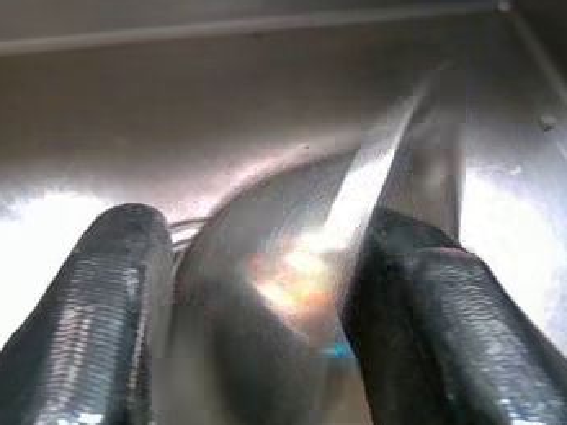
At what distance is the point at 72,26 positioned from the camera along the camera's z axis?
0.419 m

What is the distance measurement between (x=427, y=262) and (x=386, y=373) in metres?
0.014

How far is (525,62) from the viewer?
1.528ft

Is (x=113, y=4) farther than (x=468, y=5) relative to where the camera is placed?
No

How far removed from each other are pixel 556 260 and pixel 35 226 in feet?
0.968

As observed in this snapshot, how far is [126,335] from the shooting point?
6.3 cm

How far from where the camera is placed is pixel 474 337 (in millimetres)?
66

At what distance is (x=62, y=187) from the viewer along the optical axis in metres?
0.375

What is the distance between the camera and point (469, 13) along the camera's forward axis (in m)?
0.489

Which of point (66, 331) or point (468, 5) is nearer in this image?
point (66, 331)

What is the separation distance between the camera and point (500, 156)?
0.422 m

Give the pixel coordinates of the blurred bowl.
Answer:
[276, 314]

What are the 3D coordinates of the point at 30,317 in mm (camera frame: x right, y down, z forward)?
(-27, 11, 66)

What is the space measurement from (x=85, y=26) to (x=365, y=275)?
0.390 m

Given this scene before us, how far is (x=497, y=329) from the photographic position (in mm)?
67

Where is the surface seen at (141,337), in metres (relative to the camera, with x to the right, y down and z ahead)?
(-0.014, 0.013, 0.065)

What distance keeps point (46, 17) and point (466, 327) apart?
406 mm

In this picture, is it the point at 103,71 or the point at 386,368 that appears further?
the point at 103,71
